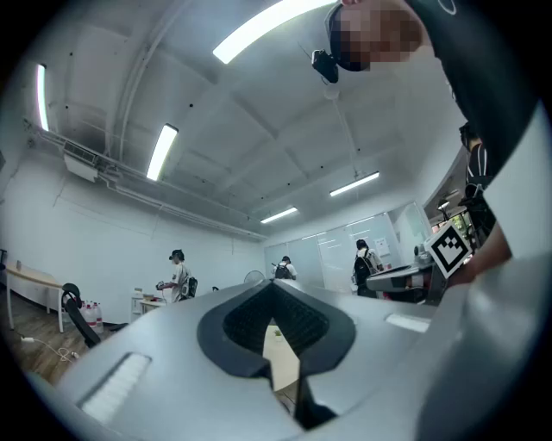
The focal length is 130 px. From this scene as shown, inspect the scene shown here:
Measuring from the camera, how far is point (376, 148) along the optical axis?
2.708 m

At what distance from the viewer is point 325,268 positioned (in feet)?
12.467

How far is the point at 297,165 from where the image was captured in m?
3.317

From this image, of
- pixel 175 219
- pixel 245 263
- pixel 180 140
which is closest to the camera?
pixel 180 140

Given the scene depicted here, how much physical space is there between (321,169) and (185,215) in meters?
3.943

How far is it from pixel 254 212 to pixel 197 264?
271.4cm

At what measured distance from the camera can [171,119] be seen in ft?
5.497

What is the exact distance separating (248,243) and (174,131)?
4.431 metres

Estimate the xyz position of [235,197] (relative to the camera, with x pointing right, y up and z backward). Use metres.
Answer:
(-1.323, 0.744, -4.426)

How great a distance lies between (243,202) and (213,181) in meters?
1.496

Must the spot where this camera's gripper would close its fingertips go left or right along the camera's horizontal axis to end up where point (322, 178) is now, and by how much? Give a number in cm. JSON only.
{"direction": "right", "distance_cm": 140.4}

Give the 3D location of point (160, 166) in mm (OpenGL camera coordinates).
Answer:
(-1824, 854, -1646)

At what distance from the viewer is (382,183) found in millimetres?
3307

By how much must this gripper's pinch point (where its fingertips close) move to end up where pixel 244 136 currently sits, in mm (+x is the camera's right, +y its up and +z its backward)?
(-610, 1817, -2363)

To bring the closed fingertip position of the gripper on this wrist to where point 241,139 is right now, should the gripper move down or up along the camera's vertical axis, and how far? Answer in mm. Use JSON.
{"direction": "up", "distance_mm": 1787}

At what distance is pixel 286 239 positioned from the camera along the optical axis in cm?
495.9

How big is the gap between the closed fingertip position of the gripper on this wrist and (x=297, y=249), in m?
4.679

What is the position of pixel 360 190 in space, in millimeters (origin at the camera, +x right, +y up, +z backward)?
(2865, 915, -3706)

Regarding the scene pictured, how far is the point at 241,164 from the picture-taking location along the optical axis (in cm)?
312.3

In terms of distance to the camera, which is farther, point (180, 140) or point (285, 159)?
point (285, 159)

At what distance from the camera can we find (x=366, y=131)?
239.5 cm

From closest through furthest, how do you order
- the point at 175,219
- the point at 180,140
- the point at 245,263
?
the point at 180,140 → the point at 175,219 → the point at 245,263

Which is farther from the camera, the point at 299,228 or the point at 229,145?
the point at 299,228

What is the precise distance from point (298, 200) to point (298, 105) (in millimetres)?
3057

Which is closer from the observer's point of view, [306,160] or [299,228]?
[306,160]

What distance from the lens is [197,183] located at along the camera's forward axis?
3.463 metres

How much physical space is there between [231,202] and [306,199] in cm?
272.6
